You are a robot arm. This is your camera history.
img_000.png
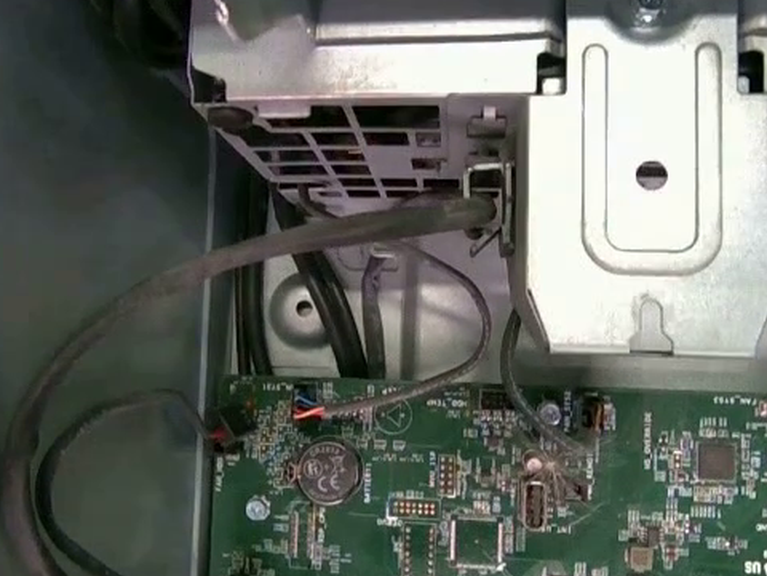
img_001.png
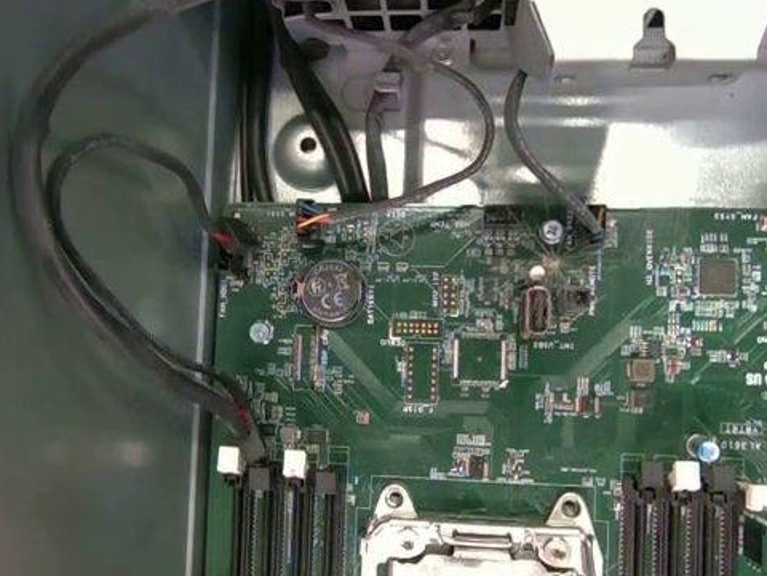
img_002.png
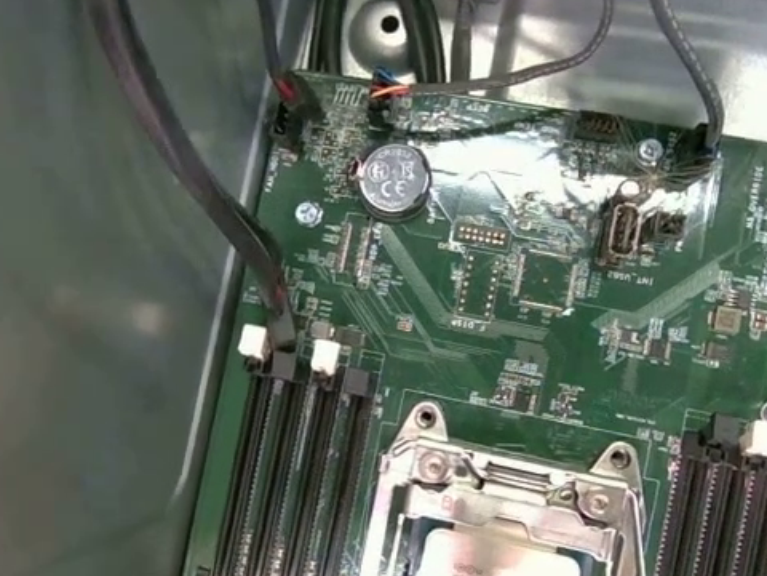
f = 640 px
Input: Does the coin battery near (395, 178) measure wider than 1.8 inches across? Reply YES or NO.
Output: NO
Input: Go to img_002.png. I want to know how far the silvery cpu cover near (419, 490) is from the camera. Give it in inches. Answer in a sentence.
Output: From where the picture was taken, the silvery cpu cover near (419, 490) is about 7 inches away.
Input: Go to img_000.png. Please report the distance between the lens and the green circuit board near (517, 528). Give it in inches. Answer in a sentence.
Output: In camera coordinates, the green circuit board near (517, 528) has a depth of 8 inches.
